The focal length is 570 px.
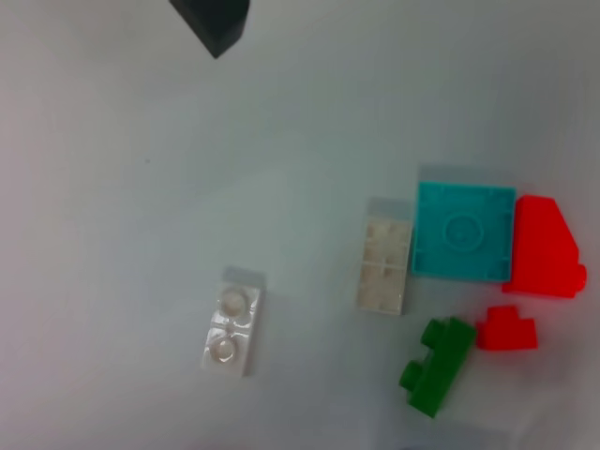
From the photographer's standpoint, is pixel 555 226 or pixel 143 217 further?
pixel 143 217

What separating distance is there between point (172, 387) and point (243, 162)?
0.084 meters

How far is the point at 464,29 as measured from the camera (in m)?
0.206

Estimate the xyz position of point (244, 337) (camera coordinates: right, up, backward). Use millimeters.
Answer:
(-21, -37, -191)

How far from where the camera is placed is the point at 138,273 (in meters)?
0.206

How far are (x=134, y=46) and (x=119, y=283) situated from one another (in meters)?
0.090

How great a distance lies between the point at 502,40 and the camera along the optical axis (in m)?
0.204

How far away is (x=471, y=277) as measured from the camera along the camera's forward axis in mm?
184

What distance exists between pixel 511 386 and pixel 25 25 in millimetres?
224

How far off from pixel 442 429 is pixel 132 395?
0.349 ft

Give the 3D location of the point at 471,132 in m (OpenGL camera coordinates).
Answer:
(0.058, 0.033, -0.200)

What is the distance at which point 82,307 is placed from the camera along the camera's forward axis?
0.677ft

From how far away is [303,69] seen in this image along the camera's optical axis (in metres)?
0.210

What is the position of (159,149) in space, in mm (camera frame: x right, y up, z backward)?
(-54, 29, -212)

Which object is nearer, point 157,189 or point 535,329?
point 535,329

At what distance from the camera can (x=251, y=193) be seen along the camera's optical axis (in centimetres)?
20.6

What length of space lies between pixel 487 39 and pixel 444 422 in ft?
0.438

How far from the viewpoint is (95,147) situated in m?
0.215

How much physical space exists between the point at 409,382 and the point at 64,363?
4.77 inches

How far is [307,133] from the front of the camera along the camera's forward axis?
20.7cm
